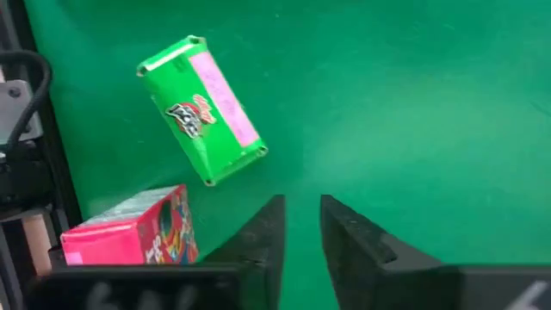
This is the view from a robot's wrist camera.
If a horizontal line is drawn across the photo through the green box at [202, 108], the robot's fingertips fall below it.
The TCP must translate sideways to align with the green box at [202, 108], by 2.0 inches left.
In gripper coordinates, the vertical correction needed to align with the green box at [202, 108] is 1.2 inches up.
